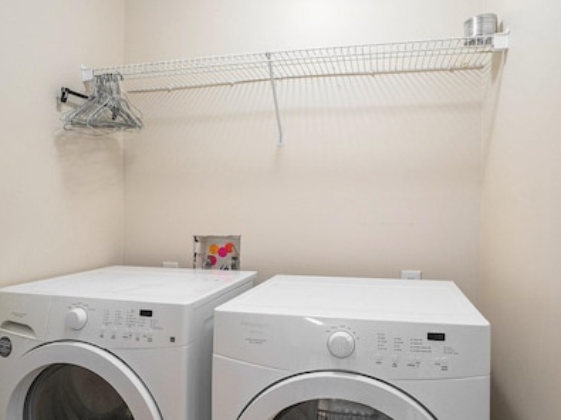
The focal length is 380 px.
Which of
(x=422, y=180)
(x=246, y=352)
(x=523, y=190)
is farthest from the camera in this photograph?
(x=422, y=180)

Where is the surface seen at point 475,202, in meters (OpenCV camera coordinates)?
(0.84, -0.03, 1.65)

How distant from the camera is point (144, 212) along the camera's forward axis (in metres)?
1.99

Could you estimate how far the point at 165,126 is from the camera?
200 cm

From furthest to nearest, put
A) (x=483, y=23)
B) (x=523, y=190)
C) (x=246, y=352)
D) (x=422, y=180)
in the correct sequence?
1. (x=422, y=180)
2. (x=483, y=23)
3. (x=523, y=190)
4. (x=246, y=352)

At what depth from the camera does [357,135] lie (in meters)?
1.77

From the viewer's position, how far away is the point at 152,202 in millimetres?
1988

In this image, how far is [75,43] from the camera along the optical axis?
67.7 inches

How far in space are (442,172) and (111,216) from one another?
161 cm

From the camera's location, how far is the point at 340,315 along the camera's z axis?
978mm

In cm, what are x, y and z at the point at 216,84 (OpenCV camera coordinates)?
(-32, -62, 193)

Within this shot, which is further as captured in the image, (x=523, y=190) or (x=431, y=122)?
(x=431, y=122)

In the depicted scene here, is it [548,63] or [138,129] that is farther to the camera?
[138,129]

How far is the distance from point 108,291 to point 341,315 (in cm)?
78

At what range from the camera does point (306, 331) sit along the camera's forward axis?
37.8 inches

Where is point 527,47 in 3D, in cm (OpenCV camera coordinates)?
(74, -48, 117)

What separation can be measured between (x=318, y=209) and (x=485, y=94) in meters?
0.85

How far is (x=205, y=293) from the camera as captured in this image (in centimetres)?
124

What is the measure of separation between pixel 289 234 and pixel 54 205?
3.36 ft

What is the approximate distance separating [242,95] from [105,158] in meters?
0.75

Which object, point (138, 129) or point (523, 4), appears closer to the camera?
point (523, 4)

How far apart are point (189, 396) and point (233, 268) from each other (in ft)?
2.73

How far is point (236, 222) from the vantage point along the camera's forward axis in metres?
1.87
